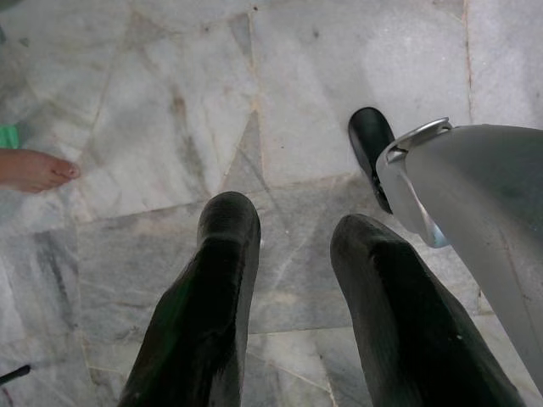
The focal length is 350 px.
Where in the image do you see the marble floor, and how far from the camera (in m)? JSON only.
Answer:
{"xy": [170, 127], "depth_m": 0.658}

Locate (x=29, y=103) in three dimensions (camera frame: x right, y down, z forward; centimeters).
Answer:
(-49.5, -20.5, 68.5)

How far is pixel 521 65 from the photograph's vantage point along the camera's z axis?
0.54 meters

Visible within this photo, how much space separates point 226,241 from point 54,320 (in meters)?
0.94

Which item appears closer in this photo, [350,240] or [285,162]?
[350,240]

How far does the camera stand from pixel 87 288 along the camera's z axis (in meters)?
0.79

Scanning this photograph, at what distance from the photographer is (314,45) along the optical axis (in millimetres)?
571

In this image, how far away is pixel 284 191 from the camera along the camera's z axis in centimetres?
64.5

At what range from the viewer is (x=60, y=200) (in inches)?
29.19

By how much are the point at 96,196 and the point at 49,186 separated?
9.4cm

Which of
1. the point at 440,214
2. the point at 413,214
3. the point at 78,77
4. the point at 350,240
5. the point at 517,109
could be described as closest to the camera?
the point at 350,240

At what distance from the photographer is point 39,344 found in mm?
841

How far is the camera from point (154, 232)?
723 mm

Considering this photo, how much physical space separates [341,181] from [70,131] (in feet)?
1.81

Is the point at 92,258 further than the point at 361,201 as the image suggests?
Yes

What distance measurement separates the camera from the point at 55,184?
28.07 inches

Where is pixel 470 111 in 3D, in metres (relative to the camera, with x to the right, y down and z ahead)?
(0.323, -0.154, 0.561)

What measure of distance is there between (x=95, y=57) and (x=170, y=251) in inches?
15.91
